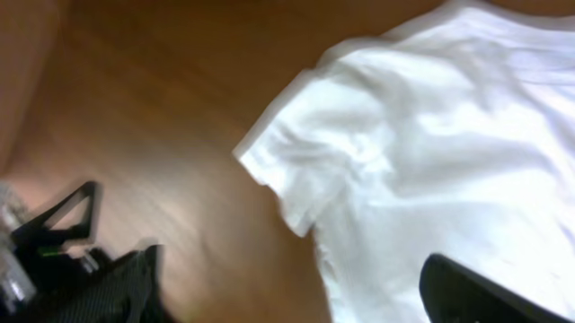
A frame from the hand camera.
### Along the approach vector, what's the offset from the TCP to the white shirt at (x=408, y=148)?
Options: 883 millimeters | 446 millimeters | 225 millimeters | 1747 millimeters
225 millimeters

### Would lining up on the white shirt at (x=408, y=148) mean heading right?
Options: No | Yes
Yes

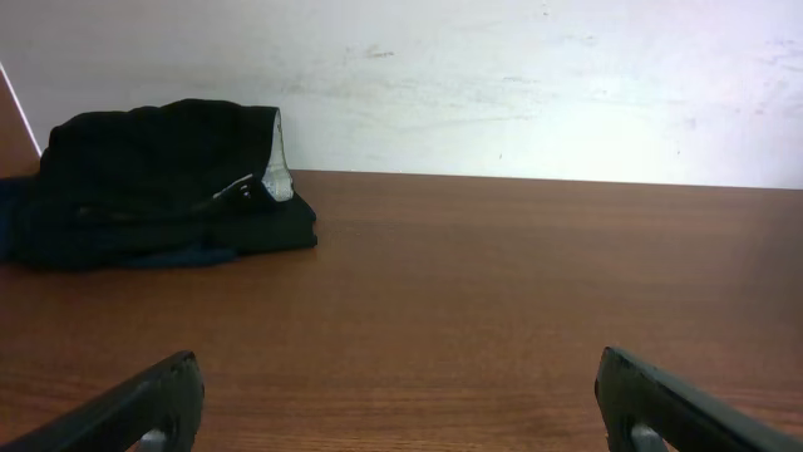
### Along the approach vector, what's the offset from the TCP to the dark garment at (x=148, y=188)?
Options: 313 millimeters | 1215 millimeters | 2391 millimeters | 617 millimeters
313 millimeters

### Would lining up on the dark garment at (x=148, y=188) mean heading right?
Options: No | Yes
No

